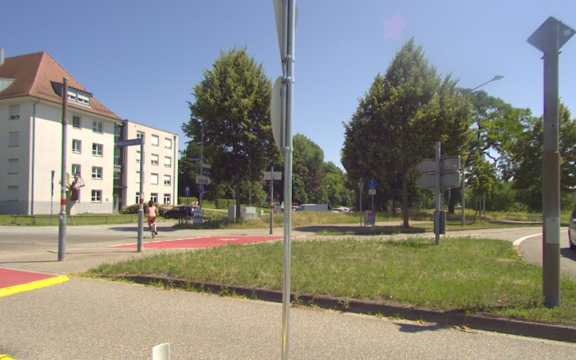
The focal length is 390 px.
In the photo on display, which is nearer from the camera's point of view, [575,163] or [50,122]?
[575,163]

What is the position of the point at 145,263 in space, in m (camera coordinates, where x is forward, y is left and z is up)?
(8.72, 3.22, -1.84)

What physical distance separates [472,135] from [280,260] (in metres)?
20.8

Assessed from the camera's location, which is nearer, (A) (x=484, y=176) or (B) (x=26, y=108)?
(A) (x=484, y=176)

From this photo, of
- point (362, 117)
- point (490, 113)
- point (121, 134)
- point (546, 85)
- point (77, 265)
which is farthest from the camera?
point (121, 134)

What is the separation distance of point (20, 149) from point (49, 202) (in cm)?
581

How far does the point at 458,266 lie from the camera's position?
8031mm

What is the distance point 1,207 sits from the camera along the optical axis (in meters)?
40.2

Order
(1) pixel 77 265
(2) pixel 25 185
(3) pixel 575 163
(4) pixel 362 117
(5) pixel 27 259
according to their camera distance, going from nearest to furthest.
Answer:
1. (1) pixel 77 265
2. (5) pixel 27 259
3. (4) pixel 362 117
4. (3) pixel 575 163
5. (2) pixel 25 185

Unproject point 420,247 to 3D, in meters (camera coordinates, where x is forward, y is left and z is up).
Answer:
(11.48, -3.99, -1.97)

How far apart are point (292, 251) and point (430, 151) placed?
50.1 ft

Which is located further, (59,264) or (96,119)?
(96,119)

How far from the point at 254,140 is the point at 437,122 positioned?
11.2 m

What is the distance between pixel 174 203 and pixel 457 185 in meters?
53.2

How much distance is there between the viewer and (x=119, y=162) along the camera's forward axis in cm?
5116

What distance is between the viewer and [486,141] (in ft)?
134

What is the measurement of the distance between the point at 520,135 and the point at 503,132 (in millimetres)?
9446

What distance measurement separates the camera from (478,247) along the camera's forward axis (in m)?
12.2

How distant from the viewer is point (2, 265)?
30.3 ft

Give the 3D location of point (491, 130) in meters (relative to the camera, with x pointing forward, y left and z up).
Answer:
(38.16, -20.27, 4.77)

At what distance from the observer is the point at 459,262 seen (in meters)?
8.81

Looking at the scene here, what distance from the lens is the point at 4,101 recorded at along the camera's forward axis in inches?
1578

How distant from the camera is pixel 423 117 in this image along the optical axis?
2174 centimetres
